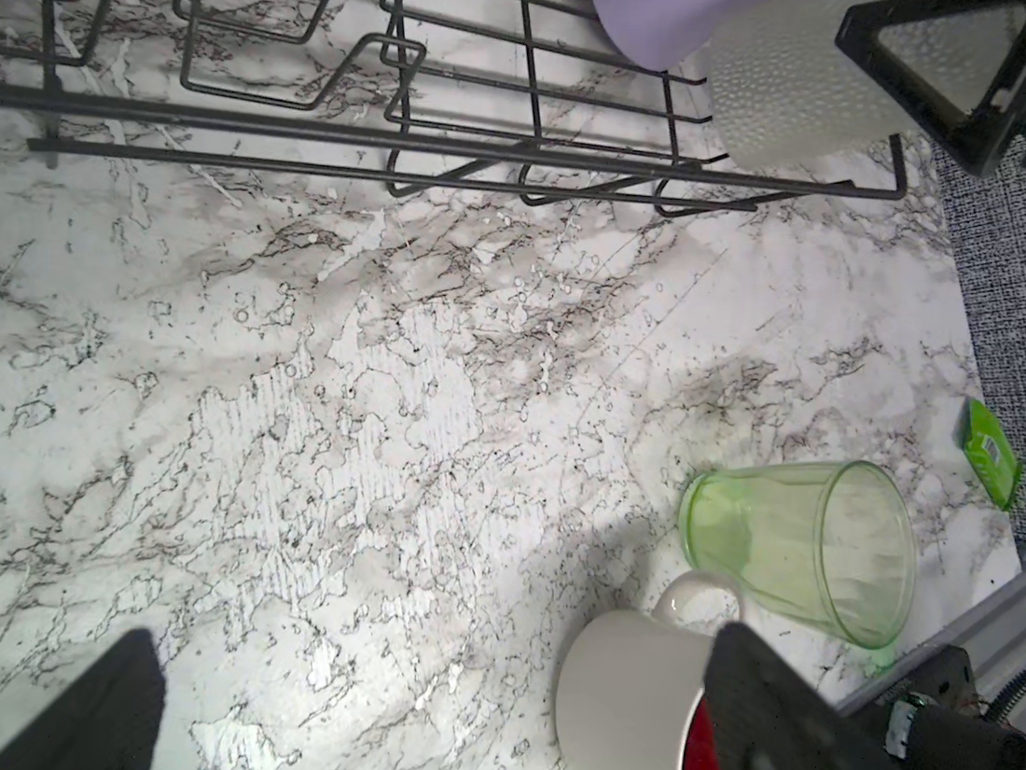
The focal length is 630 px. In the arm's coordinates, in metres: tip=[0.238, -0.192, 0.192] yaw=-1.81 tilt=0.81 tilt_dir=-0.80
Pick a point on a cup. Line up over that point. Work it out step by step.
Cup: at (804, 531)
Spot straight below the gripper: (200, 518)
Offset right in the picture: about 0.259 m
Offset up in the picture: about -0.012 m
Picture right, in the arm's axes = (cos(yaw), sin(yaw)) = (cos(-1.81), sin(-1.81)) = (-0.237, -0.972)
Picture up, in the arm's axes = (-sin(yaw), cos(yaw)) = (0.972, -0.237)
Move = offset right * picture right + offset up * picture up = 0.259 * (-0.237, -0.972) + (-0.012) * (0.972, -0.237) = (-0.073, -0.249) m
New position = tip + move = (0.238, -0.192) + (-0.073, -0.249) = (0.165, -0.441) m
Distance to move = sqrt((-0.073)^2 + (-0.249)^2) = 0.259 m
Lined up to begin with (within 0.02 m)? 0.259 >= 0.02, so no
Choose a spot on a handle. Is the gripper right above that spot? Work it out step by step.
Handle: at (692, 581)
Spot straight below the gripper: (200, 518)
Offset right in the picture: about 0.243 m
Offset up in the picture: about -0.039 m
Picture right, in the arm's axes = (cos(yaw), sin(yaw)) = (cos(-1.81), sin(-1.81)) = (-0.237, -0.972)
Picture up, in the arm's axes = (-sin(yaw), cos(yaw)) = (0.972, -0.237)
Move = offset right * picture right + offset up * picture up = 0.243 * (-0.237, -0.972) + (-0.039) * (0.972, -0.237) = (-0.095, -0.227) m
New position = tip + move = (0.238, -0.192) + (-0.095, -0.227) = (0.143, -0.419) m
Distance to move = sqrt((-0.095)^2 + (-0.227)^2) = 0.246 m
Lined up (within 0.02 m)? 0.246 >= 0.02, so no
